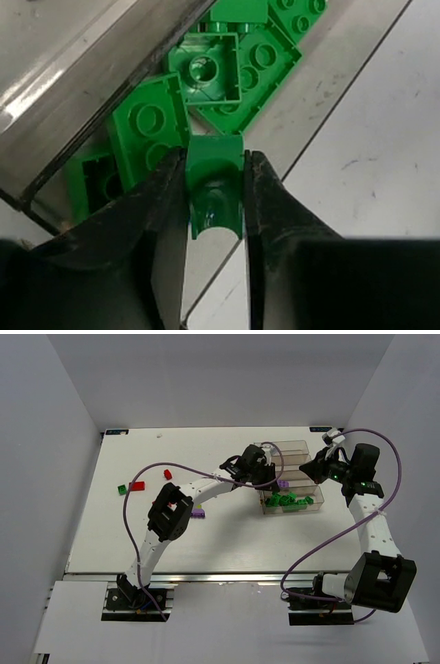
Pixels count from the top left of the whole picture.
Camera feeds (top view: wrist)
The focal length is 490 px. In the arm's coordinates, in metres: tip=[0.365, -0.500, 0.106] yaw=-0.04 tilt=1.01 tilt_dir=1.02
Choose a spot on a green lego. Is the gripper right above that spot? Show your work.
Green lego: pixel (218, 203)
Spot straight below the gripper: (218, 160)
Offset right in the picture: about -0.007 m
Offset up in the picture: about -0.010 m
Picture right, in the arm's axes = (cos(yaw), sin(yaw)) = (cos(-0.04), sin(-0.04)) = (0.999, -0.040)
Picture up, in the arm's axes = (-sin(yaw), cos(yaw)) = (0.040, 0.999)
Move = offset right * picture right + offset up * picture up = -0.007 * (0.999, -0.040) + (-0.010) * (0.040, 0.999) = (-0.007, -0.010) m
Target = tip + move = (0.365, -0.500) + (-0.007, -0.010) = (0.358, -0.510) m
Distance to move = sqrt((-0.007)^2 + (-0.010)^2) = 0.012 m
Lined up (within 0.02 m)? 0.012 < 0.02, so yes
